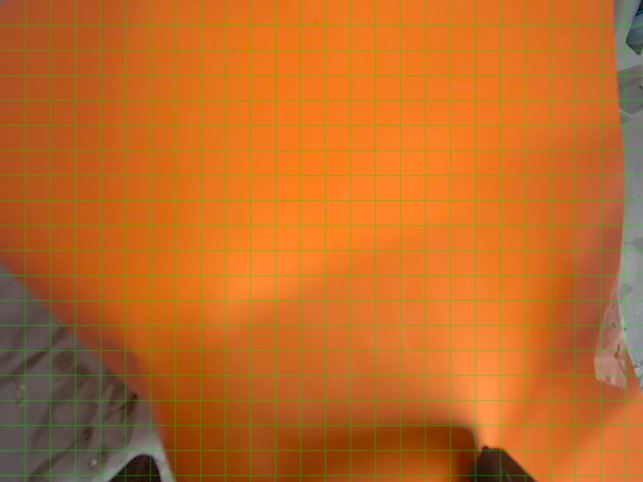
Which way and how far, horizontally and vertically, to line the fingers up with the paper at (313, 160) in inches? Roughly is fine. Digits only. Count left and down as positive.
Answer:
[+0, -3]
